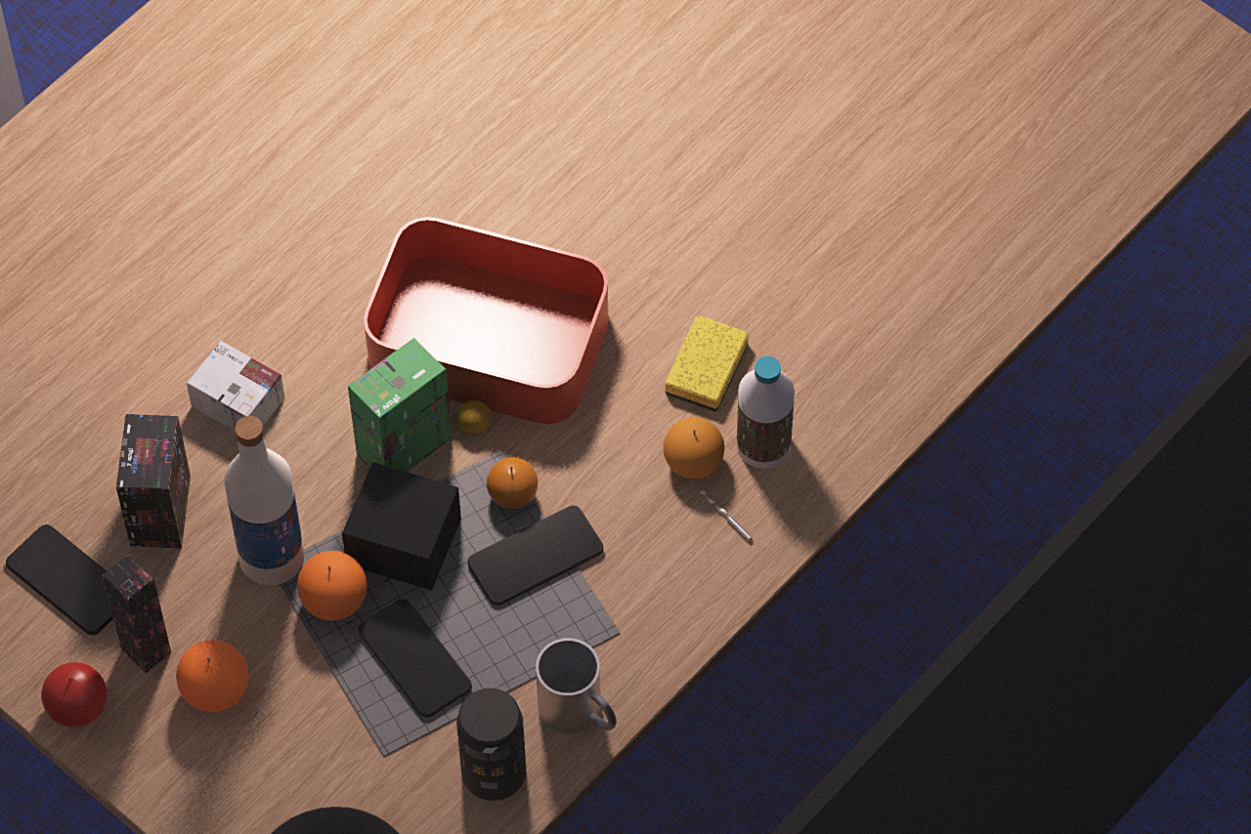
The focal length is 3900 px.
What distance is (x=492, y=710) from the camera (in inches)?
168.26

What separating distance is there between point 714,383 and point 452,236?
367 mm

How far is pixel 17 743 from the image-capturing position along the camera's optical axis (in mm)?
5246

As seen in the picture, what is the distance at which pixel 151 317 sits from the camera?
470.7 cm

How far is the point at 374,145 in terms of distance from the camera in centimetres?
483.2

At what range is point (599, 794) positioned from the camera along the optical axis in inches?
204.89

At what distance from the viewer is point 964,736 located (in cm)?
421.1

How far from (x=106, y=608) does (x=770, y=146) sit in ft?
3.322

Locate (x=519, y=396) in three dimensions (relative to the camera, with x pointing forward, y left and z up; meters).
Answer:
(4.590, 0.125, 0.024)

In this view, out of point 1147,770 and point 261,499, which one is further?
point 1147,770

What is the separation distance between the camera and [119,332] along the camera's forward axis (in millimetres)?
4697

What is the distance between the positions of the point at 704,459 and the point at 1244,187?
4.772 feet

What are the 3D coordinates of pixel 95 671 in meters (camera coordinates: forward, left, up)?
(4.410, 0.600, -0.288)

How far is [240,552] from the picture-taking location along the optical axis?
176.40 inches

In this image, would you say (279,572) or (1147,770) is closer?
(279,572)

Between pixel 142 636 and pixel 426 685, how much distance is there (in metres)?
0.328
